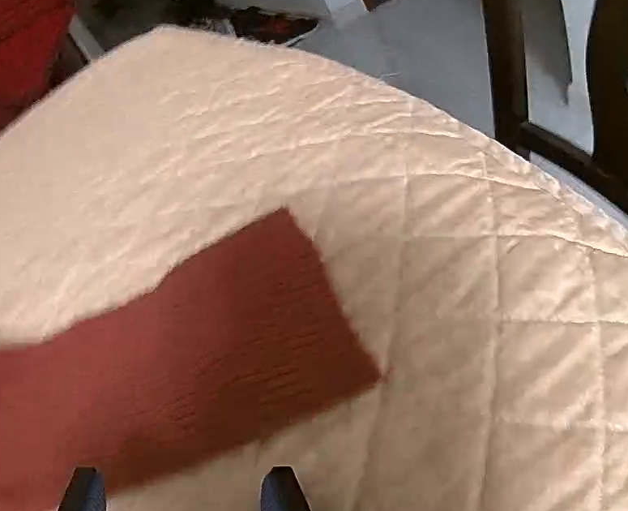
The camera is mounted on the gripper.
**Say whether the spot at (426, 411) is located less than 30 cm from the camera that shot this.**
yes

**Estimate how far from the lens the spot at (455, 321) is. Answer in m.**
0.149 m

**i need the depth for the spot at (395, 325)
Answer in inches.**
6.1 in

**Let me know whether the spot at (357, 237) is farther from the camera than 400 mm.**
no

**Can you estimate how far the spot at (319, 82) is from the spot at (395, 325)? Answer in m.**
0.170 m

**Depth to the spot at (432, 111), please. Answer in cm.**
23.1 cm

